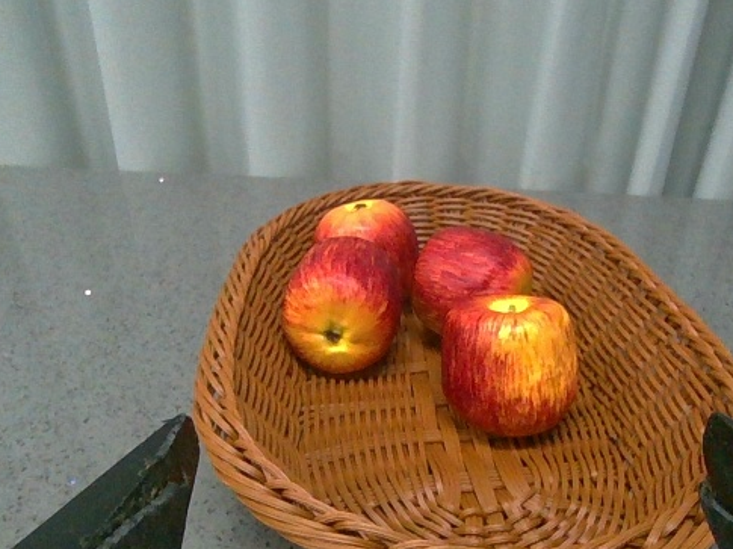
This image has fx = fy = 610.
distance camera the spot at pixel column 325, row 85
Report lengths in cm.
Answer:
66.5 cm
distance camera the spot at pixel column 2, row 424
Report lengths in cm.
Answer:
31.8 cm
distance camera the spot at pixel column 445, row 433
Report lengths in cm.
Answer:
29.8 cm
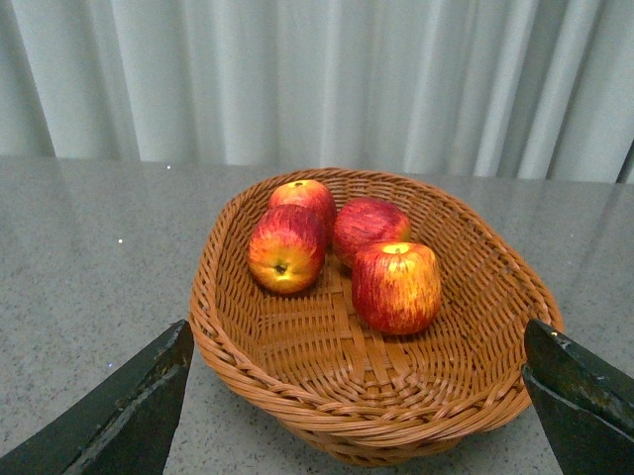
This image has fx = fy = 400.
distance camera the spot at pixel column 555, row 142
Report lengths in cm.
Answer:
63.9 cm
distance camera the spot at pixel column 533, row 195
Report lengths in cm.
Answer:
58.9 cm
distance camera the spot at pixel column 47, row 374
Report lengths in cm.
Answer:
27.2 cm
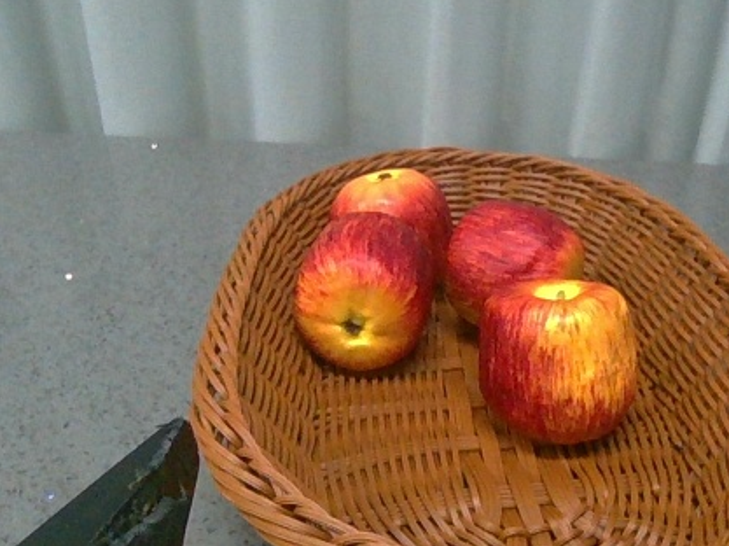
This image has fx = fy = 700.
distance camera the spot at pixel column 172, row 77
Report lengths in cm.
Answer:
68.9 cm
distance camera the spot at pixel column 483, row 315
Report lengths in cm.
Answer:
28.8 cm
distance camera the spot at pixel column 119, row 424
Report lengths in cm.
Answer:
32.6 cm
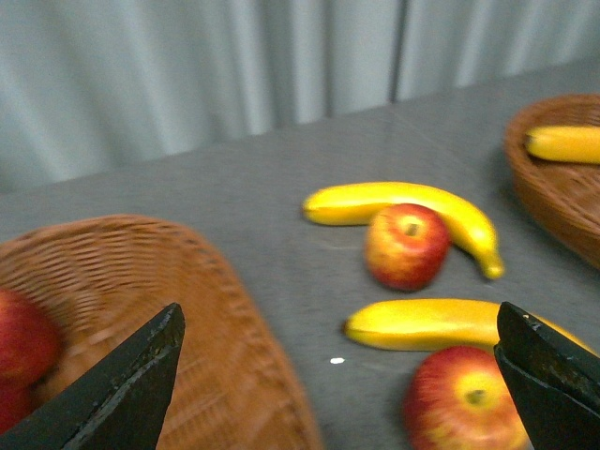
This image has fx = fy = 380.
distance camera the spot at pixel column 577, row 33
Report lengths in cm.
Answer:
66.2 cm
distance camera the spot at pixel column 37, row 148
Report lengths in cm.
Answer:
44.8 cm
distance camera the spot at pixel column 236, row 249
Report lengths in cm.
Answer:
36.9 cm
